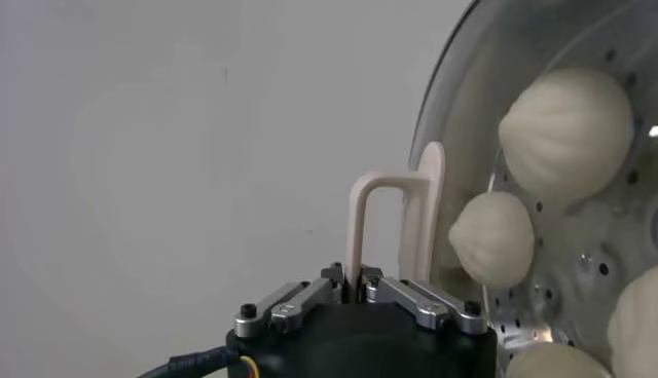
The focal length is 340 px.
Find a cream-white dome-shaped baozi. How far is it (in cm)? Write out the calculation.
Position in the image: (568, 118)
Edges: (524, 90), (613, 179)
Size in pixels = √((613 - 524)² + (179 - 90)²) = 126 px
Physical size ≈ 7.0 cm
Distance = focal length × physical size / size in pixels = 340 × 7.0 / 126 = 18.9 cm
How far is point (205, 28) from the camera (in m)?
0.475
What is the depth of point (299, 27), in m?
0.473
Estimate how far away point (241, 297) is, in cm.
54.4
